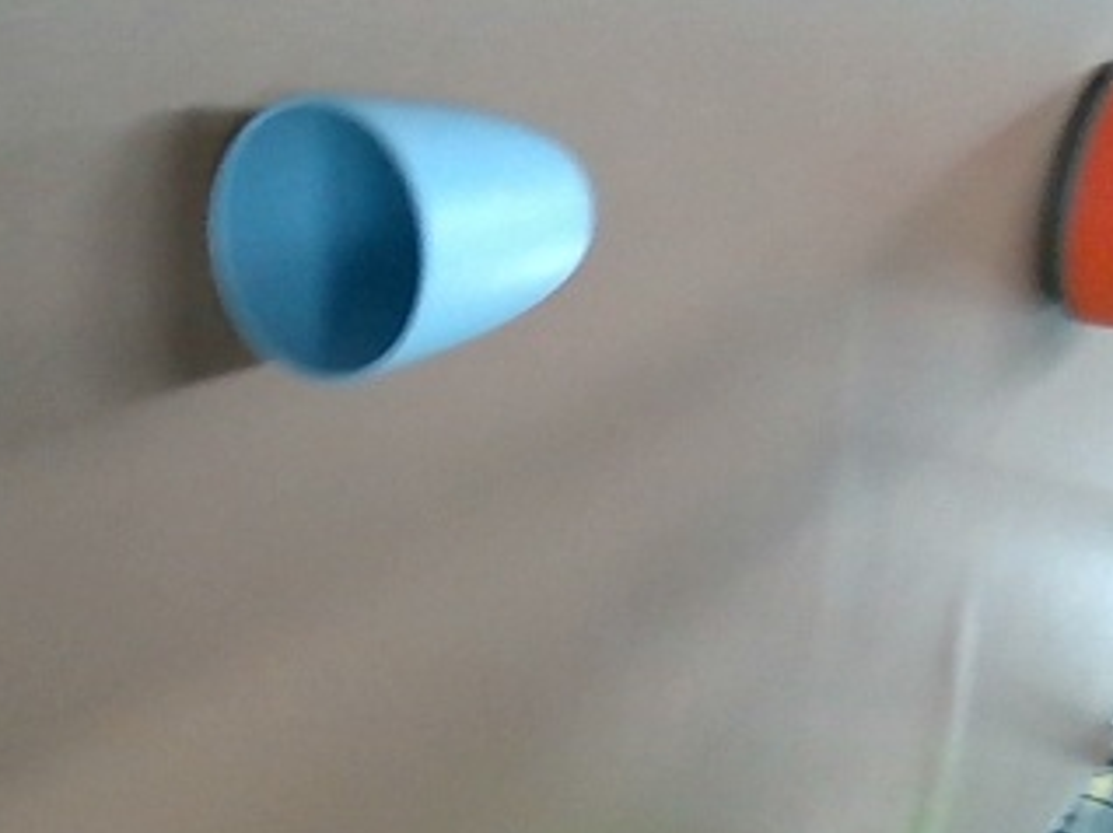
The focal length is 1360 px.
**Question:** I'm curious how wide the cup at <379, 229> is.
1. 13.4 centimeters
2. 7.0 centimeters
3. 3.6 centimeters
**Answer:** 2. 7.0 centimeters

